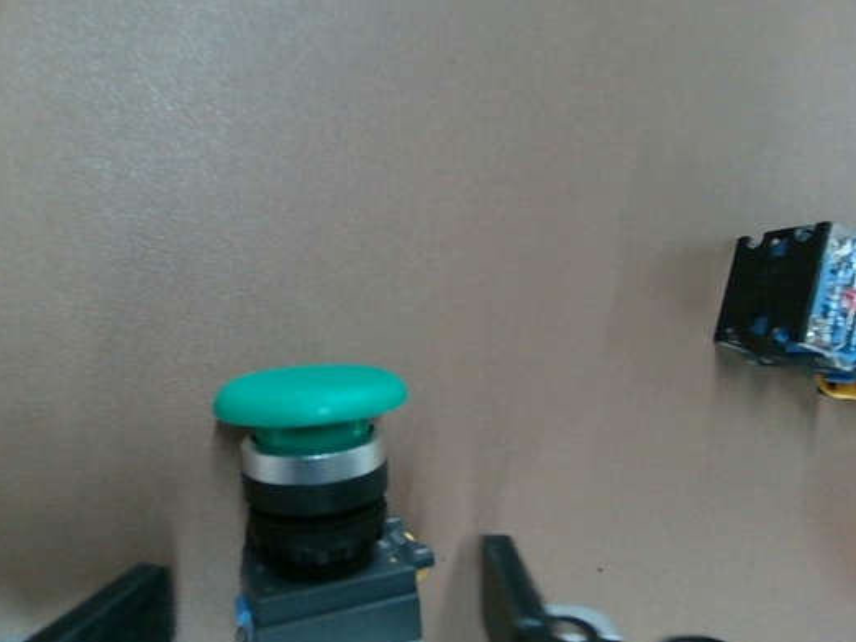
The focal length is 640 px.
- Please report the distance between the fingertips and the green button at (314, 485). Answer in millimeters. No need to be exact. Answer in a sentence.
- The gap between the jaw tips and the green button at (314, 485) is about 56 mm.
